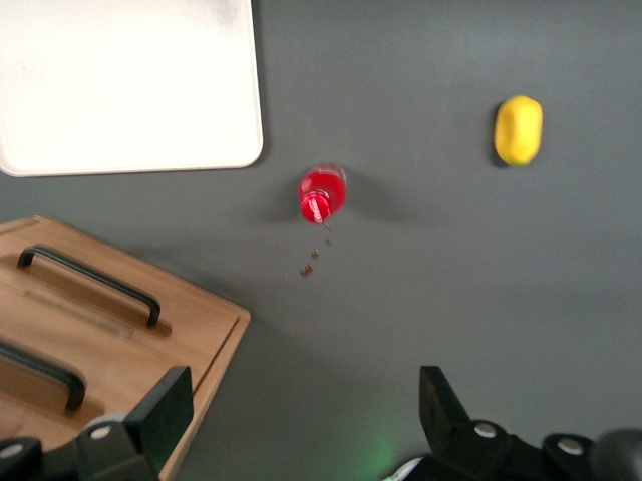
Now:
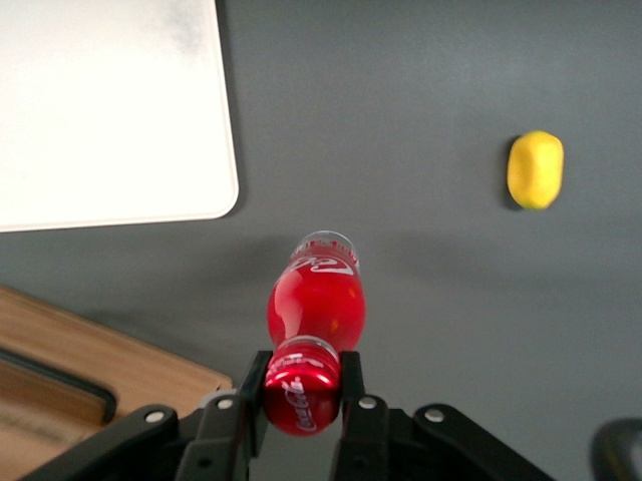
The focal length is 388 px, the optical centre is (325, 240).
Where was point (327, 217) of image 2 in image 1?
[337, 169]
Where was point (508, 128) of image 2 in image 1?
[496, 94]
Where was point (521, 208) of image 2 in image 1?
[506, 166]
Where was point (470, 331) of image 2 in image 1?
[460, 276]
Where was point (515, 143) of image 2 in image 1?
[501, 107]
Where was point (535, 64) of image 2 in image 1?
[520, 38]
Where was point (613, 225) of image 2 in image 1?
[588, 184]
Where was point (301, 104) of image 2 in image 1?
[318, 70]
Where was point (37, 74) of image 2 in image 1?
[100, 40]
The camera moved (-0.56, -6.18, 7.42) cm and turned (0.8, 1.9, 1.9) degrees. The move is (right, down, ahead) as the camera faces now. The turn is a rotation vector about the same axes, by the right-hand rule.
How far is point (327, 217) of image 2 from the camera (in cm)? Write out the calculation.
Same point in image 1: (337, 169)
Lens distortion: small
Without the rotation = (337, 169) rotated by (-0.8, -1.9, -1.9) degrees = (322, 174)
Shift in y = 174 - 217 = -43 px
Pixels from centre = 174 - 240 = -66 px
Depth = (focal length * move down - pixels from centre * move ahead) / shift = (388 * (-6.18) - (-66) * 7.42) / (-43) = (-2397.84 - (-489.72)) / (-43) = -1908.12 / (-43) = 44.4 cm
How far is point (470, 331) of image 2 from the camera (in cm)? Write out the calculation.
Same point in image 1: (460, 276)
Lens distortion: small
Without the rotation = (460, 276) rotated by (-0.8, -1.9, -1.9) degrees = (447, 277)
Shift in y = 277 - 331 = -54 px
Pixels from centre = 277 - 240 = 37 px
Depth = (focal length * move down - pixels from centre * move ahead) / shift = (388 * (-6.18) - 37 * 7.42) / (-54) = (-2397.84 - 274.54) / (-54) = -2672.38 / (-54) = 49.5 cm
